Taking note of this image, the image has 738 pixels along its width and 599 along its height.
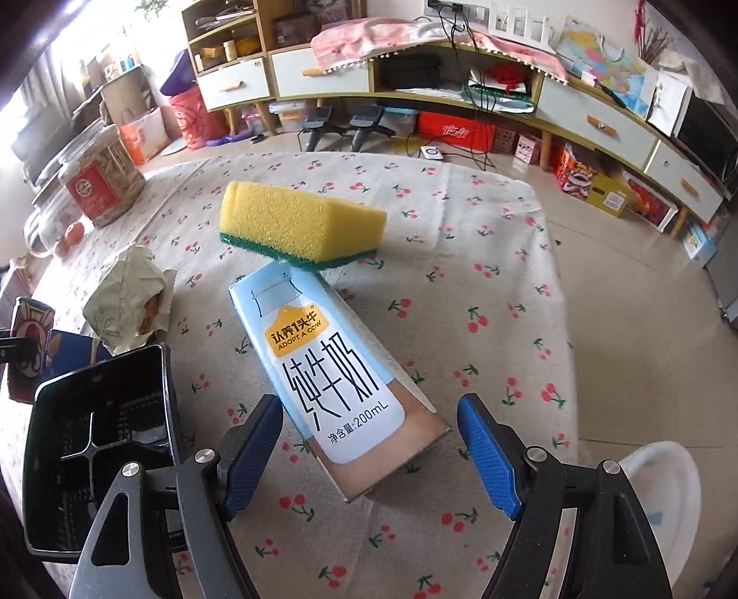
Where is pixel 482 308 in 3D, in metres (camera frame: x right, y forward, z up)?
(0.067, 0.162, 0.009)

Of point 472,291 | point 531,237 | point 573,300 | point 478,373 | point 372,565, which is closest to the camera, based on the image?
point 372,565

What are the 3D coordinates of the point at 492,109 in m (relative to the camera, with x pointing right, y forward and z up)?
(0.370, 0.624, 0.656)

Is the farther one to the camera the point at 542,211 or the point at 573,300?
the point at 573,300

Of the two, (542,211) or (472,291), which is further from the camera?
(542,211)

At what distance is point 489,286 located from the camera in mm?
170

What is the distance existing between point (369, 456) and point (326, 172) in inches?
9.46

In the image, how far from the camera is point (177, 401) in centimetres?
14.2

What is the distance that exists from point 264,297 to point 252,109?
4.206 feet

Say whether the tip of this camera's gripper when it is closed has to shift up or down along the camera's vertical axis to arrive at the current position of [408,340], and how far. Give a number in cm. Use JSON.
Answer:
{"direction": "up", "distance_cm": 2.8}

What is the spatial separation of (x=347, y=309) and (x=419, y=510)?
0.328 ft

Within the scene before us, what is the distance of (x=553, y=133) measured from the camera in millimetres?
653

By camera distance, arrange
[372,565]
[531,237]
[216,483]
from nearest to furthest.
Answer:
[216,483]
[372,565]
[531,237]

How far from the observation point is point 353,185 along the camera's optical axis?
223 millimetres

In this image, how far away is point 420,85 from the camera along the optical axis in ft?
2.30

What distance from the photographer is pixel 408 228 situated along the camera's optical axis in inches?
7.60

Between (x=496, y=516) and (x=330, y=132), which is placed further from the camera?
(x=330, y=132)

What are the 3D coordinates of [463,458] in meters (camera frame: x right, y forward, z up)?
(0.045, 0.123, -0.066)

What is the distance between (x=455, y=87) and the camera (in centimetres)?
68.4

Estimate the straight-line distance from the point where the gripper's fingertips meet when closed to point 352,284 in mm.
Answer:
76

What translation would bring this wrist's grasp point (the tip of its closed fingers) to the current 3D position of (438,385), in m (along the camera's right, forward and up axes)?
(0.034, 0.011, 0.005)

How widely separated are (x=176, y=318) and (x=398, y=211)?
0.18 meters

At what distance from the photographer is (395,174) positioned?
228mm

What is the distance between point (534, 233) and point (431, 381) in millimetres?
160

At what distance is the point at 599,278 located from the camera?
55.8 centimetres

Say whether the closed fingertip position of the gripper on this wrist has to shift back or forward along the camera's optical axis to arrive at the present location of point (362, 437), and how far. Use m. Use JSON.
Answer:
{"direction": "back", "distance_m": 0.033}

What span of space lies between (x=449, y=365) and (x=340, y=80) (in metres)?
1.02
